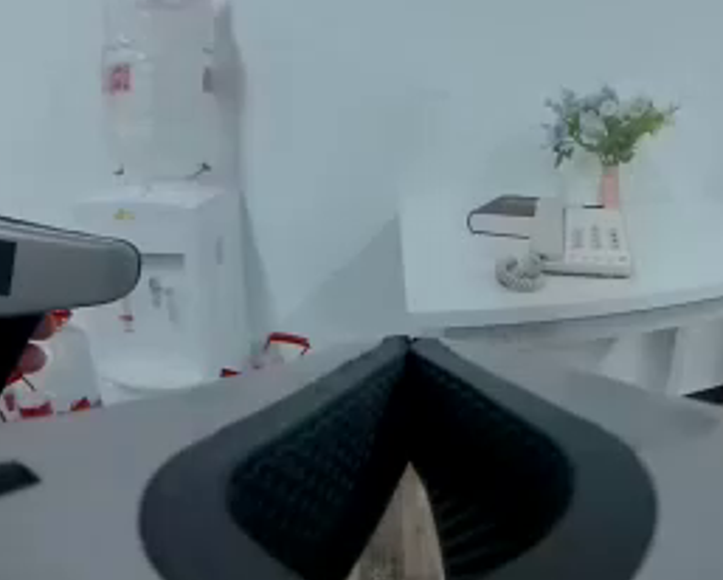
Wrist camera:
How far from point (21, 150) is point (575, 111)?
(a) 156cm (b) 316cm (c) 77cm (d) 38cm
a
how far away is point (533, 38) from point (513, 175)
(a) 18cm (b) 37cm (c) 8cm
b
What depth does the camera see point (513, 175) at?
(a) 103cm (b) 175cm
a
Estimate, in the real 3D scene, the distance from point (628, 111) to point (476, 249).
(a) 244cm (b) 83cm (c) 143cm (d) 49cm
d
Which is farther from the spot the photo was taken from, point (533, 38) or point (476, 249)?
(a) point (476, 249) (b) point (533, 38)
b
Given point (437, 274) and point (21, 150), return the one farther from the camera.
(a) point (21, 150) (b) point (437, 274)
a
